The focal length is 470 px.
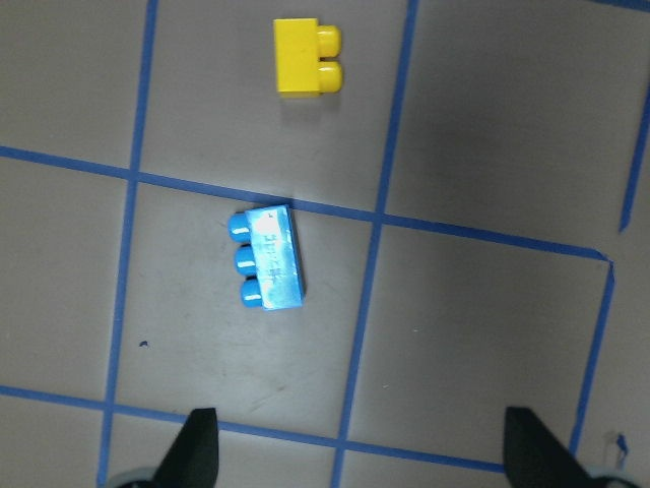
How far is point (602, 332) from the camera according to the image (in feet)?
1.569

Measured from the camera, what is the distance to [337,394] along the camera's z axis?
0.483 meters

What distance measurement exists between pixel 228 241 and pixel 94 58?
8.31 inches

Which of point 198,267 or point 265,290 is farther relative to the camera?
point 198,267

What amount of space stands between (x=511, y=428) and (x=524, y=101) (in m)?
0.389

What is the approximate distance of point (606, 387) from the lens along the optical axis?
1.592 feet

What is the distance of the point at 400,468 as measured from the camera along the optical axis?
0.493 meters

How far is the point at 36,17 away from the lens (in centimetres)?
43.7

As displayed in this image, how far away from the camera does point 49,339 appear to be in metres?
0.473

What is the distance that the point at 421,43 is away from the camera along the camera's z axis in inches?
17.45

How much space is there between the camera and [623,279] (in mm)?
472

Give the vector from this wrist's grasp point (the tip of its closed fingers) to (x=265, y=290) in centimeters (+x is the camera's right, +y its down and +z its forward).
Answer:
(-7.0, -1.6, 27.6)

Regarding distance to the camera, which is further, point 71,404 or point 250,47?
point 71,404

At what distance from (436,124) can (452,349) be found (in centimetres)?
22.4

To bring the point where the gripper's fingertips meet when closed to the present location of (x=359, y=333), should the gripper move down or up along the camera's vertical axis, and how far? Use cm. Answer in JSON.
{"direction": "down", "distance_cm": 3.1}

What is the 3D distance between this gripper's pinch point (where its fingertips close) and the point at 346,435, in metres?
0.356

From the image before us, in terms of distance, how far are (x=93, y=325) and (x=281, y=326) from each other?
0.188m

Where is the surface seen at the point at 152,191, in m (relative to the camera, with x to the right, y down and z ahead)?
(-0.169, -0.053, 0.457)

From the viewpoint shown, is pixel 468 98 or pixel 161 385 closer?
pixel 468 98

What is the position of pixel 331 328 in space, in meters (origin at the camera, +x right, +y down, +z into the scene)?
(0.004, 0.084, 0.475)

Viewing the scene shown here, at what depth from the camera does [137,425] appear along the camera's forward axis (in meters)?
0.485

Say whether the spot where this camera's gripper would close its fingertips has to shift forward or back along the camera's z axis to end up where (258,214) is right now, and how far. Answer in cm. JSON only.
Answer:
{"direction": "forward", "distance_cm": 26.9}

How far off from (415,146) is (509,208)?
111 millimetres

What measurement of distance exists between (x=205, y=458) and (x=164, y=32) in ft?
1.376

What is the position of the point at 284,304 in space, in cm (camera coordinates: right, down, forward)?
(-4.0, 5.5, 43.9)
